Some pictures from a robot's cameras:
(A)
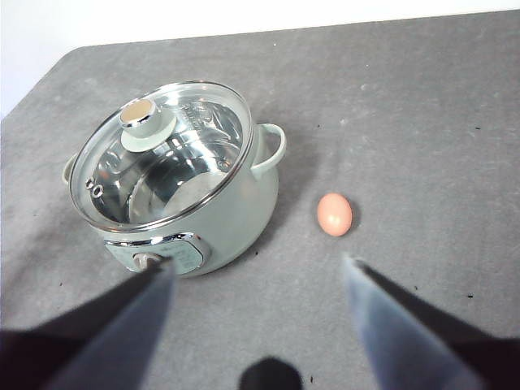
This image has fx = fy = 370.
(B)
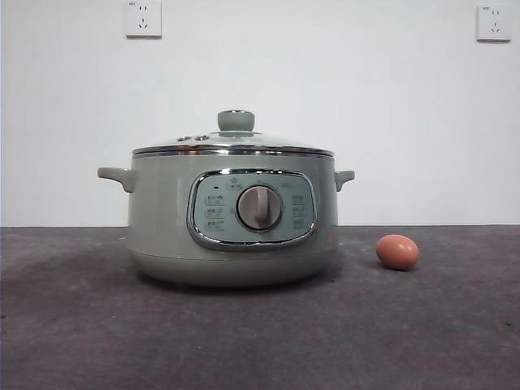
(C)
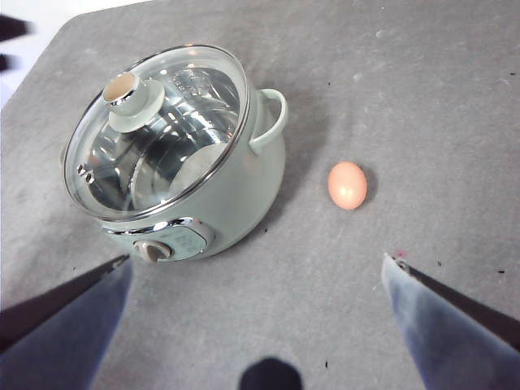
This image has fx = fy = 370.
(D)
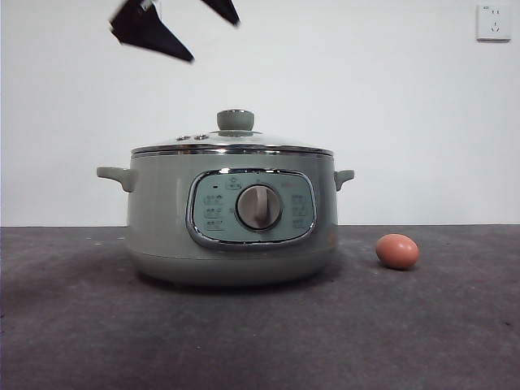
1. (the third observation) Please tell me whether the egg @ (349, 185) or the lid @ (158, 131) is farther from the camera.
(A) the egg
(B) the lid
B
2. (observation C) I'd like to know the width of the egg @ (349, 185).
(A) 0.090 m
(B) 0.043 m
B
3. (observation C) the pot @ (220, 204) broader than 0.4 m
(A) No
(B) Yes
A
